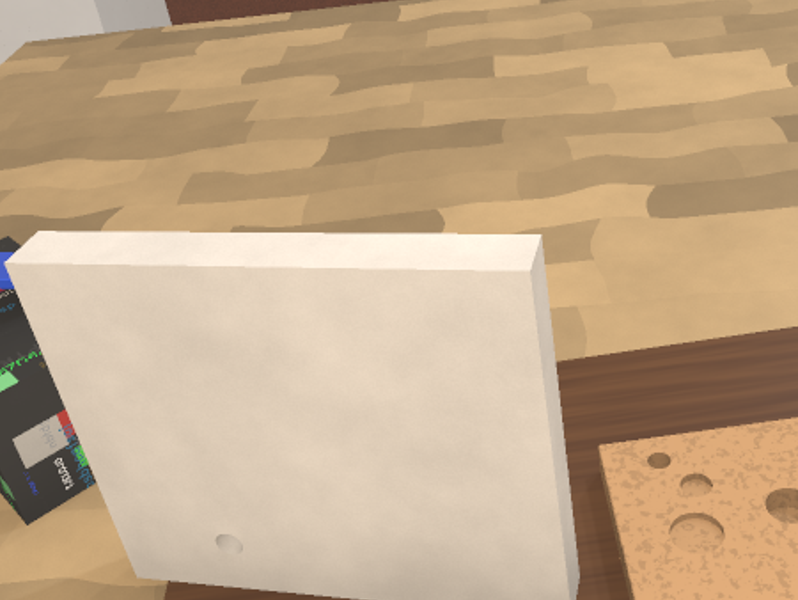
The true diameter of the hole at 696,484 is 1.3 centimetres.
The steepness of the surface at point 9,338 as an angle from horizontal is 0°.
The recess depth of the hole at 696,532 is 0.3 centimetres.
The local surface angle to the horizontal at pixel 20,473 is 90°.
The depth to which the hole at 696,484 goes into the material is 0.4 centimetres.
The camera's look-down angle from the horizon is 34°.
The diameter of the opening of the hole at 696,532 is 2.1 centimetres.
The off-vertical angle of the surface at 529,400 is 0°.
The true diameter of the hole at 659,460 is 1.0 centimetres.
